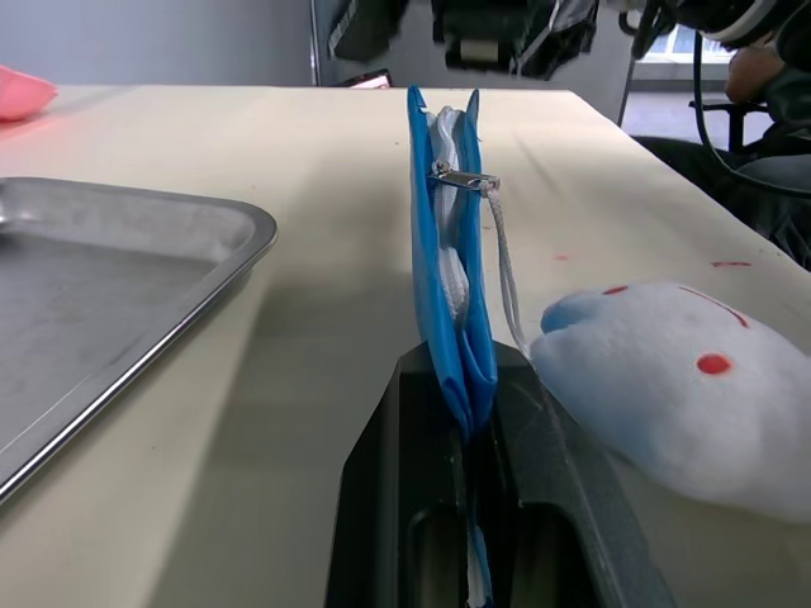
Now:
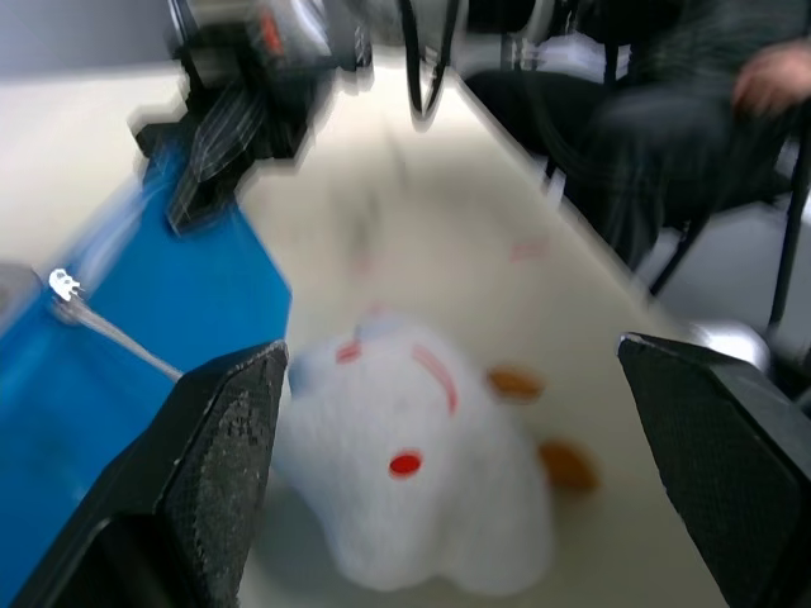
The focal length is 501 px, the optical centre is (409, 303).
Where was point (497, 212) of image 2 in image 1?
[685, 224]
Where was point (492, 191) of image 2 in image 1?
[675, 207]
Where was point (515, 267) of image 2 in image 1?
[716, 272]
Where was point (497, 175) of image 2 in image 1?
[676, 194]
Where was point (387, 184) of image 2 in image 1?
[563, 190]
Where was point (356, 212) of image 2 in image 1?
[539, 208]
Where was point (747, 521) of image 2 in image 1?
on the gripper
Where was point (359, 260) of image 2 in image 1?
[551, 247]
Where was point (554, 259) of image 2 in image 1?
[758, 270]
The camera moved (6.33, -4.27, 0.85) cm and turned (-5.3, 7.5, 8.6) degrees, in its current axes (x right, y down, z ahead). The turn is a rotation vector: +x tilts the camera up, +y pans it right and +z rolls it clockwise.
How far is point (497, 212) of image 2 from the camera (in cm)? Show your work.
Same point in image 1: (685, 224)
Lens distortion: small
With the camera's turn undone = (685, 224) rotated by (5.3, -7.5, -8.6) degrees = (593, 147)
Parallax in x = 593 - 497 = 96 px
Pixels from centre = 593 - 409 = 184 px
Depth = (focal length * move right - pixels from centre * move ahead) / parallax = (501 * 6.33 - 184 * 0.85) / 96 = (3171.33 - 156.4) / 96 = 3014.93 / 96 = 31.4 cm
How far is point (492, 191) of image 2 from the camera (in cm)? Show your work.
Same point in image 1: (675, 207)
Lens distortion: small
With the camera's turn undone = (675, 207) rotated by (5.3, -7.5, -8.6) degrees = (582, 132)
Parallax in x = 582 - 492 = 90 px
Pixels from centre = 582 - 409 = 173 px
Depth = (focal length * move right - pixels from centre * move ahead) / parallax = (501 * 6.33 - 173 * 0.85) / 90 = (3171.33 - 147.05) / 90 = 3024.28 / 90 = 33.6 cm
